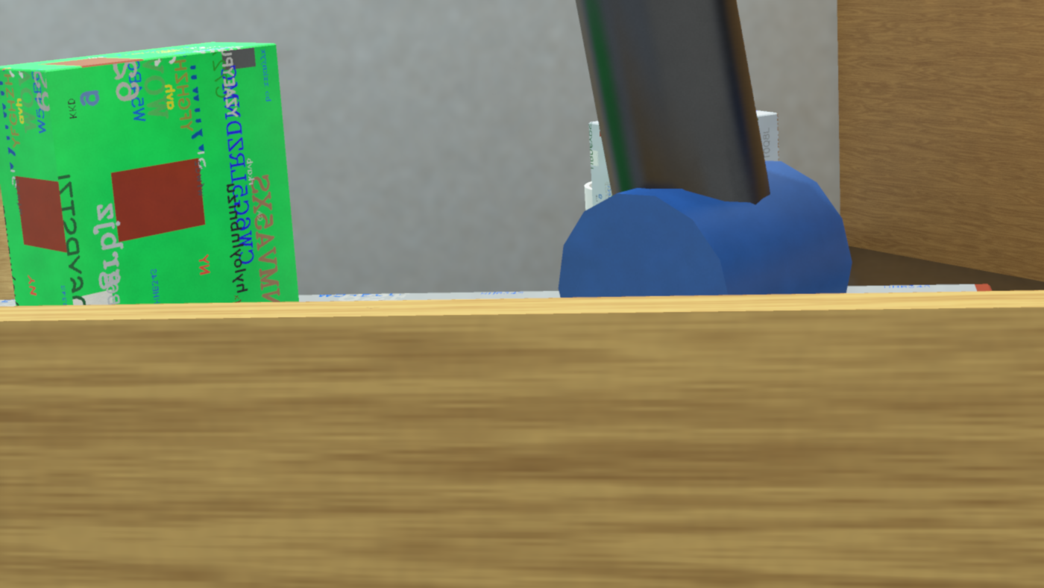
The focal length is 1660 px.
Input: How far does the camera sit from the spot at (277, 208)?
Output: 37.8 inches
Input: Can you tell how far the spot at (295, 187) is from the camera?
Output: 164.4 inches
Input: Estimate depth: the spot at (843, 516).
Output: 18.9 inches
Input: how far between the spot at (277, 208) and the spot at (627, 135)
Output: 9.5 inches
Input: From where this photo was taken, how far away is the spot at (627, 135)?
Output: 32.4 inches
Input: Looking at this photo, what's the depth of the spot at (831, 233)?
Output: 33.7 inches
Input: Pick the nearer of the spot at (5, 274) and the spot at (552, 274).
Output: the spot at (5, 274)
